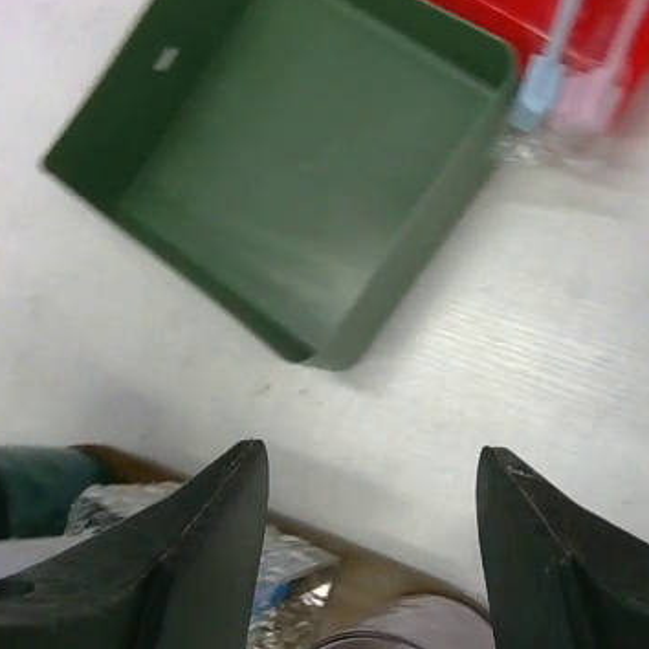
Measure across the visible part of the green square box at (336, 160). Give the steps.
Physical size ≈ 20.3 cm
Opposite edges: (137, 26), (447, 235)
Apparent size = √((447 − 137)² + (235 − 26)²) = 374 px
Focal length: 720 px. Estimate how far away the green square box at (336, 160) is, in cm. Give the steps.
Depth = focal length × physical size ÷ apparent size = 720 × 20.3 ÷ 374 = 39.1 cm
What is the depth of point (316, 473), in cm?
40.1
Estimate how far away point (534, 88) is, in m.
0.322
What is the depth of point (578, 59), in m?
0.324
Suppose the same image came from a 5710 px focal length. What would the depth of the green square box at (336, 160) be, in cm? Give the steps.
Depth = focal length × physical size ÷ apparent size = 5710 × 20.3 ÷ 374 = 309.9 cm
